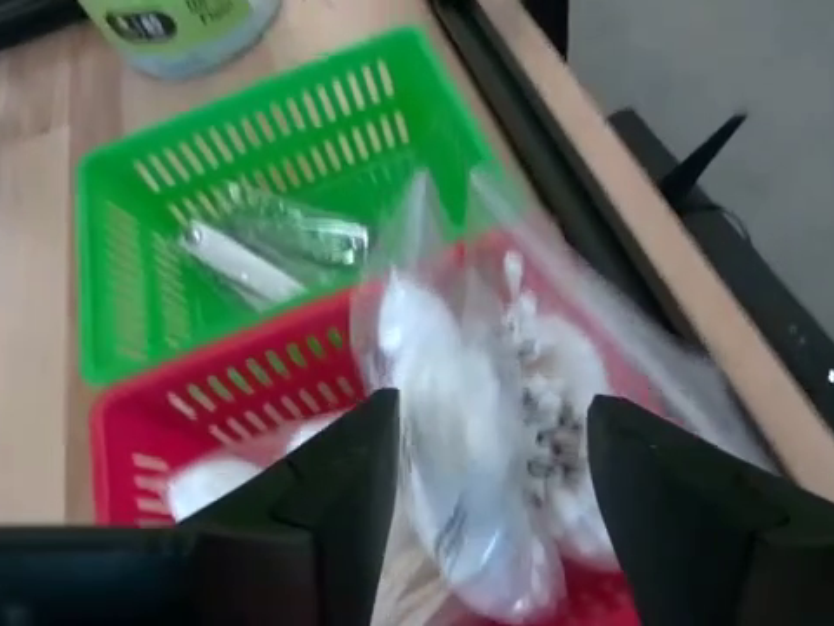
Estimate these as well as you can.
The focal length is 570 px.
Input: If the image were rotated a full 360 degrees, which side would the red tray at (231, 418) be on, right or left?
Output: left
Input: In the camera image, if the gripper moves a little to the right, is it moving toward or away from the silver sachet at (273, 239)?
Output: away from
